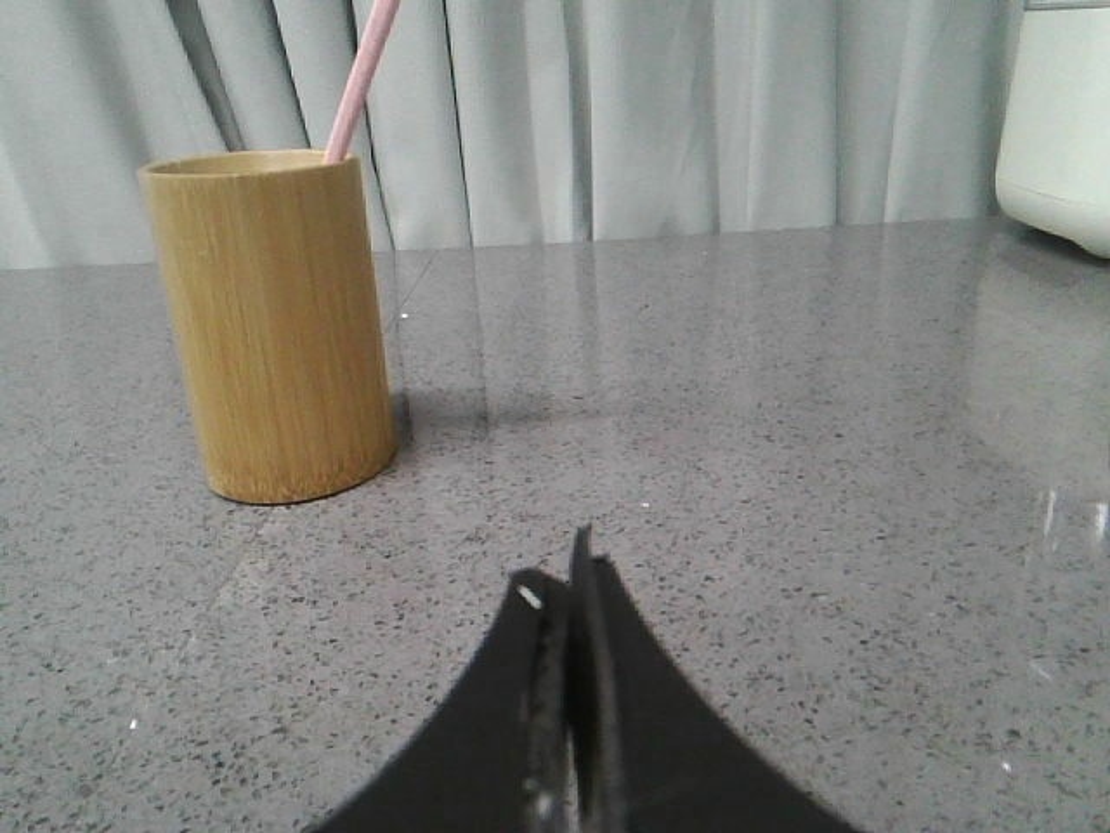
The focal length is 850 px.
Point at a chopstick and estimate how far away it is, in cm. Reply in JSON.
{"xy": [363, 78], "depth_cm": 31.2}
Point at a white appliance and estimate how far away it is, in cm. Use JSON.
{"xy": [1058, 115], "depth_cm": 59.0}
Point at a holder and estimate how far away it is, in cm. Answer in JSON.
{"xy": [276, 321], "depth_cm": 31.7}
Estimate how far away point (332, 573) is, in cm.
29.8
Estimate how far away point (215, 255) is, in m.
0.307
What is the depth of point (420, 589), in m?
0.286
